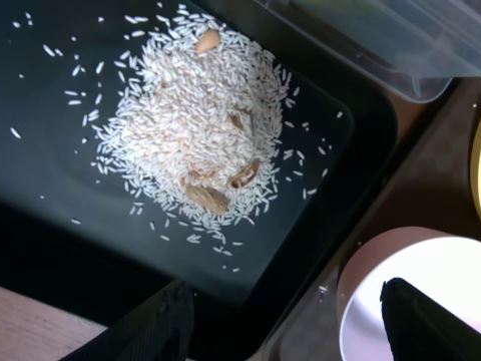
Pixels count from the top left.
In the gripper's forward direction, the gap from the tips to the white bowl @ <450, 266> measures 108 mm.
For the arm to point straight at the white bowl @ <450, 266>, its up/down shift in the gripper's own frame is 82 mm down.
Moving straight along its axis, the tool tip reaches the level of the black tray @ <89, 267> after 88 mm.
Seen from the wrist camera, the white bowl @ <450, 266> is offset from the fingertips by 117 mm right.
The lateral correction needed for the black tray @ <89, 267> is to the left.
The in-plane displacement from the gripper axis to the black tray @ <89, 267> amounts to 123 mm left and 66 mm down.
